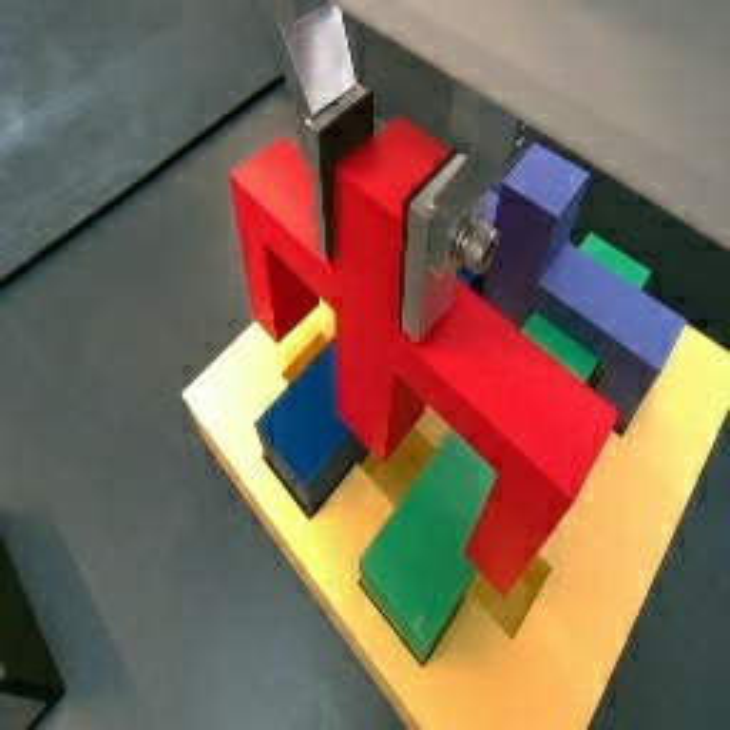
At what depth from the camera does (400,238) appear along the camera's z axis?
0.12 meters

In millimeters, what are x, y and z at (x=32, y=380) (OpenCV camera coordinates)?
(-247, 9, 336)

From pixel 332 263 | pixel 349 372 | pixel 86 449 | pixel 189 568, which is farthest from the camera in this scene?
pixel 86 449

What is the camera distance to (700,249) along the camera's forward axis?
0.31 metres

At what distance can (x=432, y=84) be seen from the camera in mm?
413

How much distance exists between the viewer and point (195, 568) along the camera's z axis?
0.881 ft

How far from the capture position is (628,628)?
193 mm

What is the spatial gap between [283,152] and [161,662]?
216 millimetres

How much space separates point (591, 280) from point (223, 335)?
0.25 metres

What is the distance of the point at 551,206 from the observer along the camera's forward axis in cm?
20.4

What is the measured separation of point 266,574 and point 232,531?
0.03 metres

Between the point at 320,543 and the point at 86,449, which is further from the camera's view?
the point at 86,449

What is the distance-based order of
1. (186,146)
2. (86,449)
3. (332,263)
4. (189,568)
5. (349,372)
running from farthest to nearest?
(186,146) → (86,449) → (189,568) → (349,372) → (332,263)

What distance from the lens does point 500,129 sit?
93 mm

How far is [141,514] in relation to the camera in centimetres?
28.5

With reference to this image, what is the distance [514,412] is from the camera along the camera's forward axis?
0.429ft

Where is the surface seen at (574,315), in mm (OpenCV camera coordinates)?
(109, -18, 221)

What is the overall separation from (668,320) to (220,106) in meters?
0.43

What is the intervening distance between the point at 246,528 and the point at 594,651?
0.635 feet

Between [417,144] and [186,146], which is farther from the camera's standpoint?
[186,146]

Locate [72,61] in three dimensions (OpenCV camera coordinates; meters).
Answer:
(-0.260, -0.208, 0.402)

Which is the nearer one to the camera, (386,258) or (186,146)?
(386,258)

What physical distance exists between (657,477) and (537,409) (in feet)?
0.45
